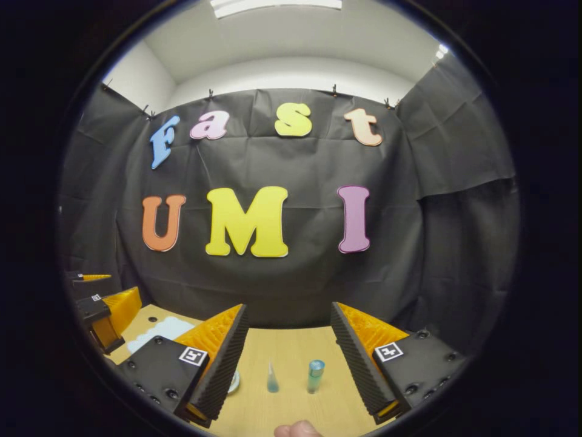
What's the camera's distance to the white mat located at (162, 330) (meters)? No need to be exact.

0.50

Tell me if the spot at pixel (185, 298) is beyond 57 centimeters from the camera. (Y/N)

Y

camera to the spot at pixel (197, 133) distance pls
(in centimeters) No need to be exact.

82

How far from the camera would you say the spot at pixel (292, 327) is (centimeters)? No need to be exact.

73

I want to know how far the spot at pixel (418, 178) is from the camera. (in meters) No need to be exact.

0.89

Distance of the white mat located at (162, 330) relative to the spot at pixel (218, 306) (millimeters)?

300

